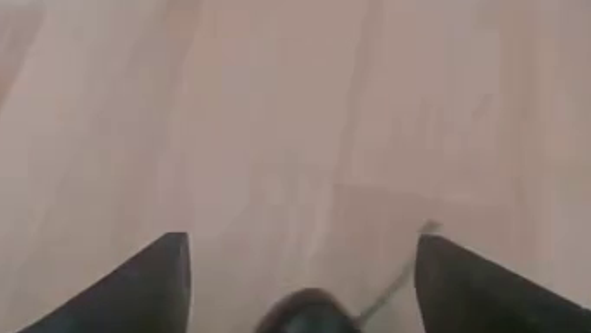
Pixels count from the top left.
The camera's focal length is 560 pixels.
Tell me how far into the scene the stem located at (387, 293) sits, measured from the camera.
Around 12.2cm.
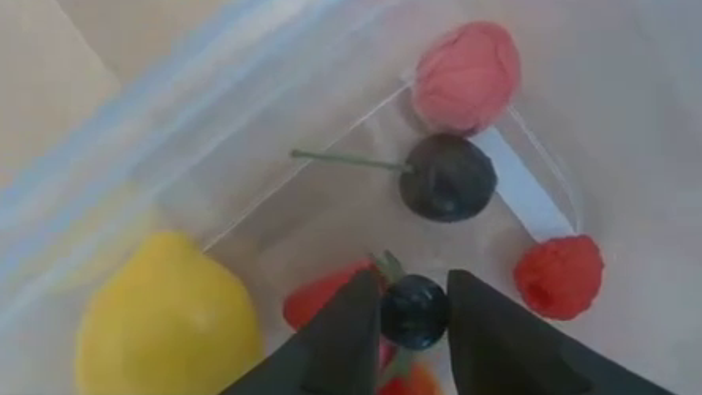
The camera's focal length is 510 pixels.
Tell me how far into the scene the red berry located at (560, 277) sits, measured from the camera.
Around 14.3cm.
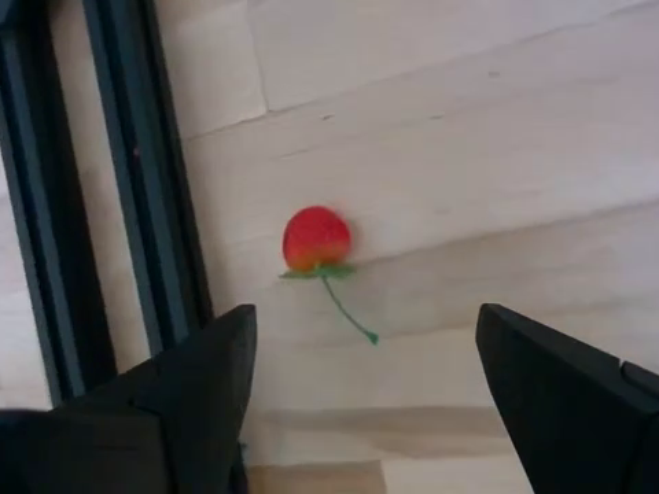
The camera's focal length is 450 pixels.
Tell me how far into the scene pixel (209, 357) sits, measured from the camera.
Around 7.8cm.
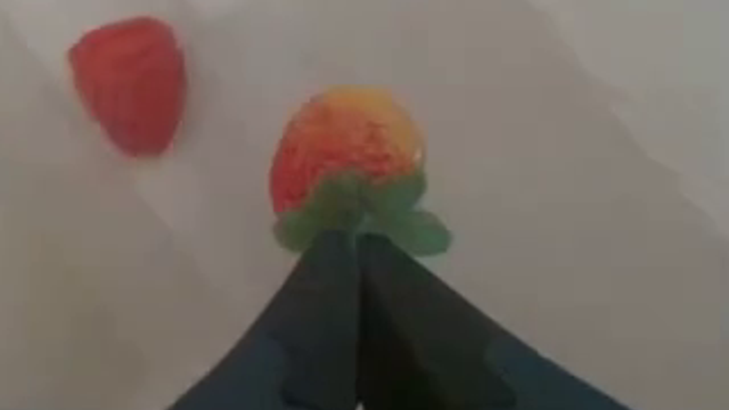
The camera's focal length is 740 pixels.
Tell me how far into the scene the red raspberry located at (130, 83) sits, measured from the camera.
Around 13.7cm.
